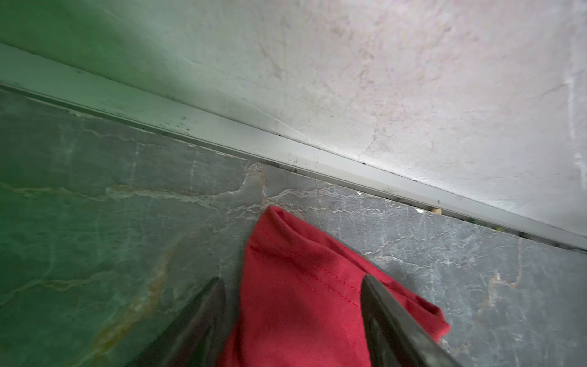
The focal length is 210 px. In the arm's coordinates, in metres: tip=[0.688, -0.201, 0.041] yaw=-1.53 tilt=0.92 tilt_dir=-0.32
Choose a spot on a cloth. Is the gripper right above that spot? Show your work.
Cloth: at (298, 325)
Where the gripper would land: (281, 290)
Offset right in the picture: about 0.009 m
Offset up in the picture: about -0.014 m
Picture right, in the arm's axes = (cos(yaw), sin(yaw)) = (cos(-1.53), sin(-1.53)) = (0.041, -0.999)
Picture up, in the arm's axes = (-sin(yaw), cos(yaw)) = (0.999, 0.041)
Move = offset right * picture right + offset up * picture up = 0.009 * (0.041, -0.999) + (-0.014) * (0.999, 0.041) = (-0.014, -0.010) m
Target = tip + move = (0.688, -0.201) + (-0.014, -0.010) = (0.674, -0.211) m
Length of the move = sqrt((-0.014)^2 + (-0.010)^2) = 0.017 m
Lined up (within 0.02 m)? 0.017 < 0.02, so yes
